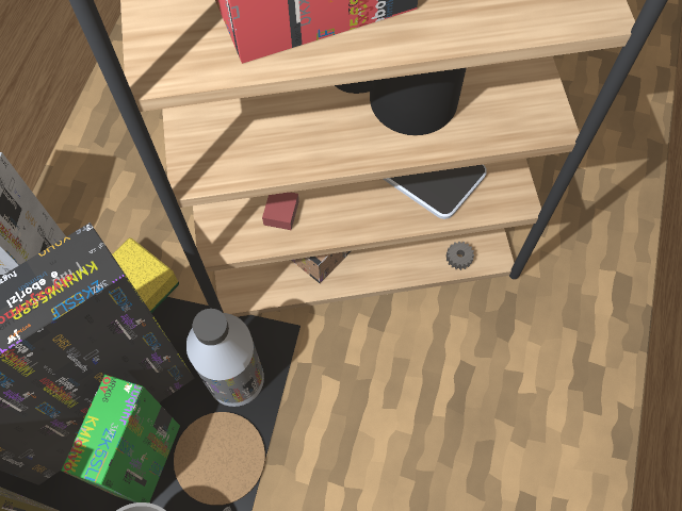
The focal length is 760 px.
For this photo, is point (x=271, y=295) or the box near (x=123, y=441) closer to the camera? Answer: box near (x=123, y=441)
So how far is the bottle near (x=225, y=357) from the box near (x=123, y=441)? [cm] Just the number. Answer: 11.2
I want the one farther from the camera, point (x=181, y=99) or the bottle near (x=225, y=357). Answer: bottle near (x=225, y=357)
